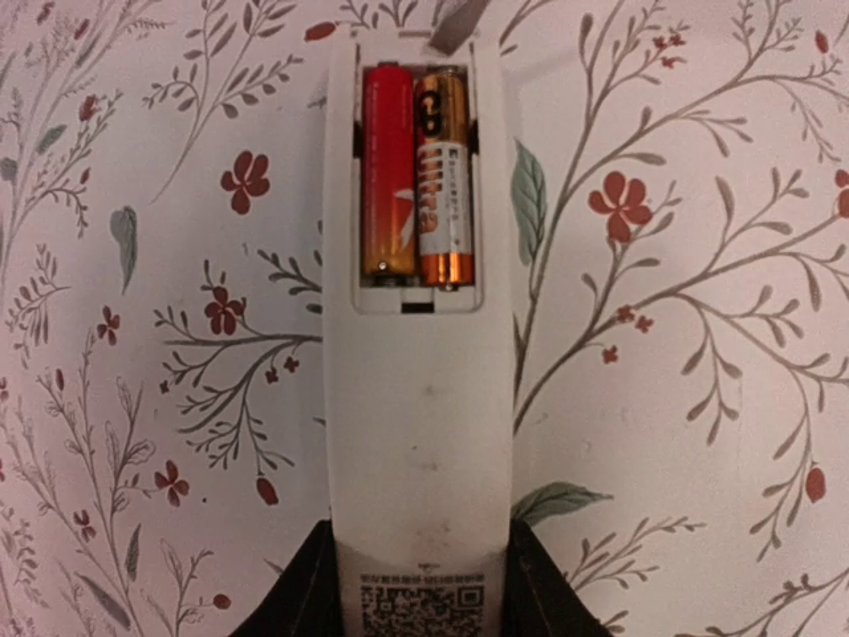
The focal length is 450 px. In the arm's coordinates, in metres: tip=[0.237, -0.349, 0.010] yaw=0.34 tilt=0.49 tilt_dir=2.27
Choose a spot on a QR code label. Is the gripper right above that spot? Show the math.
QR code label: at (411, 616)
Going straight down, the gripper lands at: (428, 525)
Gap right in the picture ~ 0.000 m
Gap up in the picture ~ -0.012 m
Picture right, in the arm's axes = (cos(yaw), sin(yaw)) = (cos(0.34), sin(0.34)) = (0.943, 0.333)
Picture up, in the arm's axes = (-sin(yaw), cos(yaw)) = (-0.333, 0.943)
Move = gap right * picture right + gap up * picture up = 0.000 * (0.943, 0.333) + (-0.012) * (-0.333, 0.943) = (0.004, -0.011) m
Target = tip + move = (0.237, -0.349) + (0.004, -0.011) = (0.241, -0.360) m
Length of the move = sqrt(0.004**2 + (-0.011)**2) = 0.012 m
Lined up (within 0.02 m)? 0.012 < 0.02, so yes
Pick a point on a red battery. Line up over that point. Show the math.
Red battery: at (388, 100)
Going straight down, the gripper lands at: (428, 525)
Gap right in the picture ~ -0.003 m
Gap up in the picture ~ 0.092 m
Picture right, in the arm's axes = (cos(yaw), sin(yaw)) = (cos(0.34), sin(0.34)) = (0.943, 0.333)
Picture up, in the arm's axes = (-sin(yaw), cos(yaw)) = (-0.333, 0.943)
Move = gap right * picture right + gap up * picture up = -0.003 * (0.943, 0.333) + 0.092 * (-0.333, 0.943) = (-0.033, 0.086) m
Target = tip + move = (0.237, -0.349) + (-0.033, 0.086) = (0.204, -0.263) m
Length of the move = sqrt((-0.033)**2 + 0.086**2) = 0.092 m
Lined up before moving (within 0.02 m)? 0.092 >= 0.02, so no
